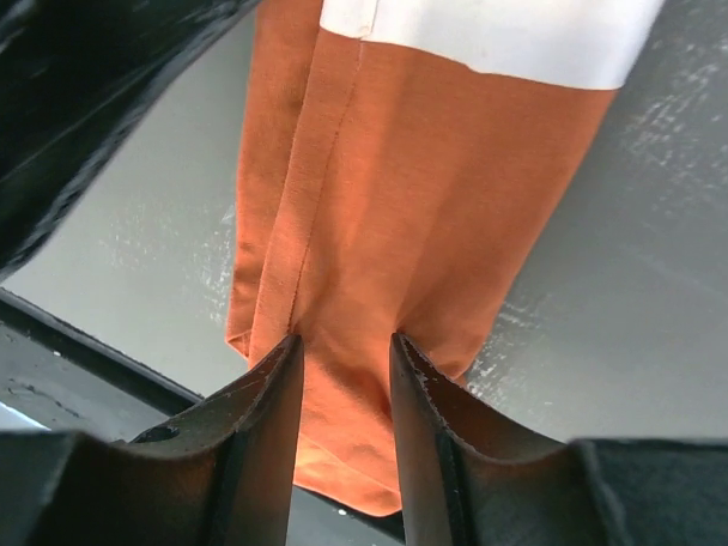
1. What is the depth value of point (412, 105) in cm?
10.4
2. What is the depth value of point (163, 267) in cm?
20.1
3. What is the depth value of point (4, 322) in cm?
29.3
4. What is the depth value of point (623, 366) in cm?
14.6
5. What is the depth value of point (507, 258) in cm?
12.0
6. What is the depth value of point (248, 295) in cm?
16.4
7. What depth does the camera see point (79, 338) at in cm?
27.6
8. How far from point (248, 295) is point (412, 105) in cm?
9.1
